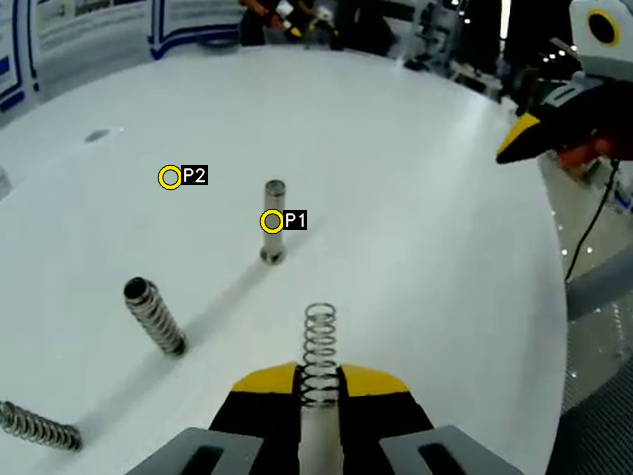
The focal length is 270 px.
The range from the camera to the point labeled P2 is 9.0 inches.
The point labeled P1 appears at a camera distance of 6.1 inches.
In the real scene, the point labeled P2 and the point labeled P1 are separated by 5.7 inches, point to point.
